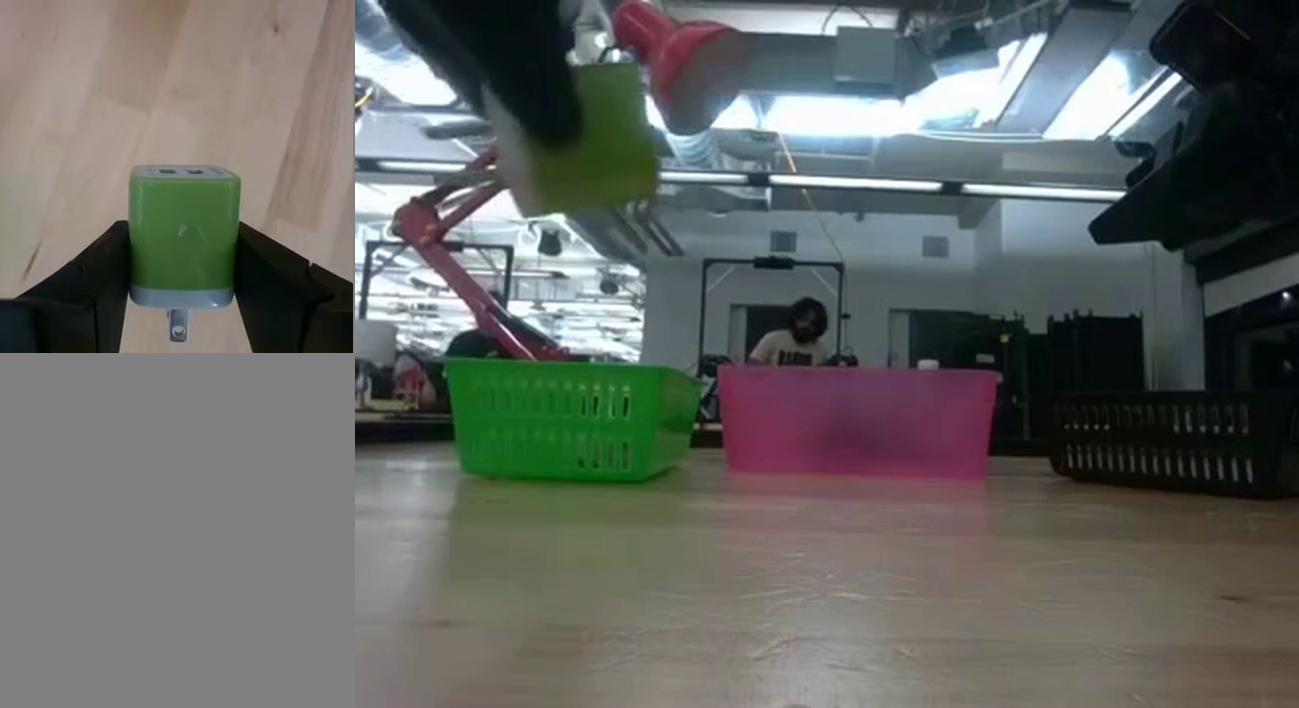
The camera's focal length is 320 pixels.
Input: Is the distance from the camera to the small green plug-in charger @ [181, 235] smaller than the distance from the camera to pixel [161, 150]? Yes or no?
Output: yes
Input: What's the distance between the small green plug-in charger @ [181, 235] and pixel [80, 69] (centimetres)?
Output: They're about 17.7 cm apart.
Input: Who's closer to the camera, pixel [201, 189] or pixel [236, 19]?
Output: Should be pixel [201, 189].
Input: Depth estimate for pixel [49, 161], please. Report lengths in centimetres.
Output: The depth is 21.0 cm.
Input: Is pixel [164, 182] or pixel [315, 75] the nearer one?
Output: That would be pixel [164, 182].
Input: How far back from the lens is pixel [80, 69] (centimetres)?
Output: It's 22.1 cm away.
